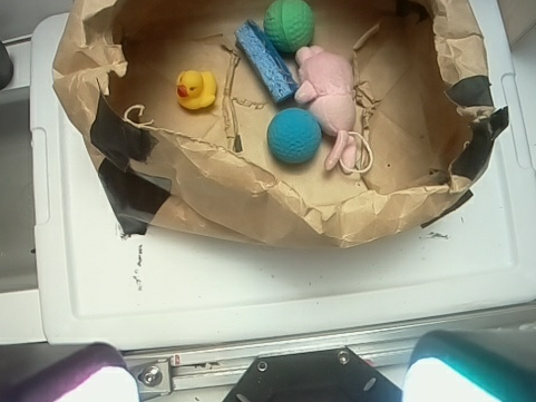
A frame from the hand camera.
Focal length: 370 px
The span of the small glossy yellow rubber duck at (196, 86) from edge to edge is 2.8 cm.
